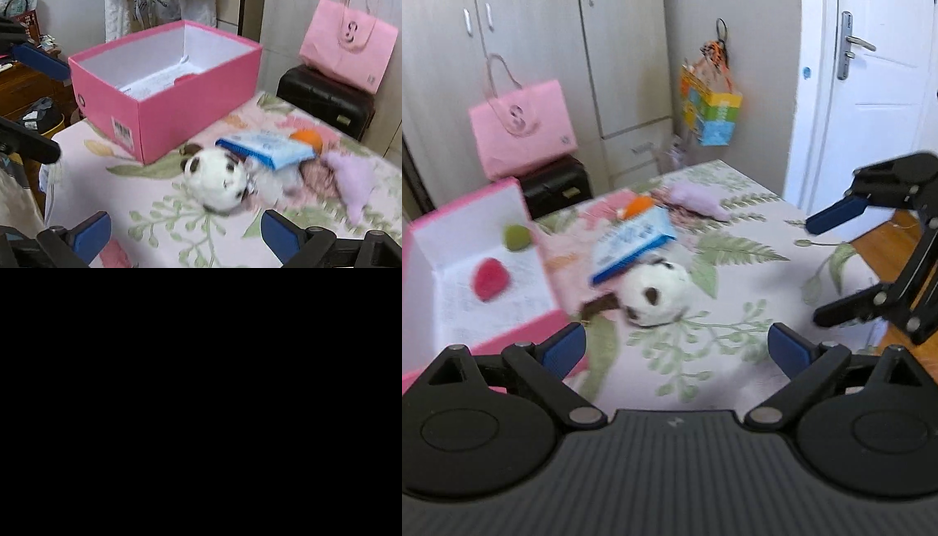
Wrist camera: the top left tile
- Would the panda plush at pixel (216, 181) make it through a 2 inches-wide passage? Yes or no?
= No.
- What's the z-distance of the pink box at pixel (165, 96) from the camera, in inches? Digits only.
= 13.7
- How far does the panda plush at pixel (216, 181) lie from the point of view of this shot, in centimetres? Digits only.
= 30.0
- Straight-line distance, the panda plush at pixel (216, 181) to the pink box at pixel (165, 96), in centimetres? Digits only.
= 12.7
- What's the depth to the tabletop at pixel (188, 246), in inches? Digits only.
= 12.0
